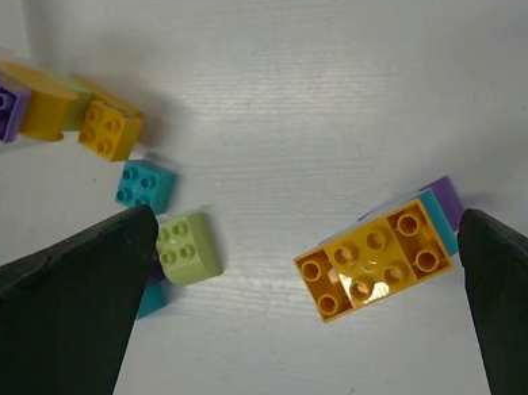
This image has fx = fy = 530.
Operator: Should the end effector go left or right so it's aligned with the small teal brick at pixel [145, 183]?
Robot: Left for the small teal brick at pixel [145, 183].
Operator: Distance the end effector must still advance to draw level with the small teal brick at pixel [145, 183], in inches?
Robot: 5.5 inches along the approach axis.
